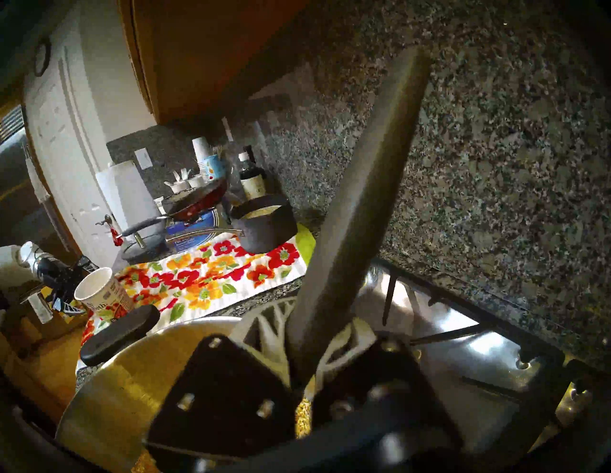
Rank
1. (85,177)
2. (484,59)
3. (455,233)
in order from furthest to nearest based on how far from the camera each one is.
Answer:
(85,177) > (455,233) > (484,59)

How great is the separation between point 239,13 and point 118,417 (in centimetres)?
55.4

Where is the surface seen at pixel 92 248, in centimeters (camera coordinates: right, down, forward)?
(-170.2, 11.1, 165.2)

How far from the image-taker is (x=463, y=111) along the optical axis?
229 mm

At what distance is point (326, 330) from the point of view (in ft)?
0.26

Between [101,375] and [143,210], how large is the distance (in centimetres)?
81.4

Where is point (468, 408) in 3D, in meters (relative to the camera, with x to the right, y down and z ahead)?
(0.146, 0.153, 0.164)

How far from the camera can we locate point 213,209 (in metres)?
0.63

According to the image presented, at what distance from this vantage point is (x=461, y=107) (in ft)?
0.75

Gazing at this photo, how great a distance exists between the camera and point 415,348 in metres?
0.24

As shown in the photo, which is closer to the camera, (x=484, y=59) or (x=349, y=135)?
(x=484, y=59)

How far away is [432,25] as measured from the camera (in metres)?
0.20

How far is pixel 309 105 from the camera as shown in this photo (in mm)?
466

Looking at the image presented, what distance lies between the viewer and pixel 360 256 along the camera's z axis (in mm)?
71

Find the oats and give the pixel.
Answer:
(302, 413)

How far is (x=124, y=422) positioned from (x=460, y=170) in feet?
1.43

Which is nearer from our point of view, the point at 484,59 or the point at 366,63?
the point at 484,59

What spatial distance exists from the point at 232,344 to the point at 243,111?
88.2cm
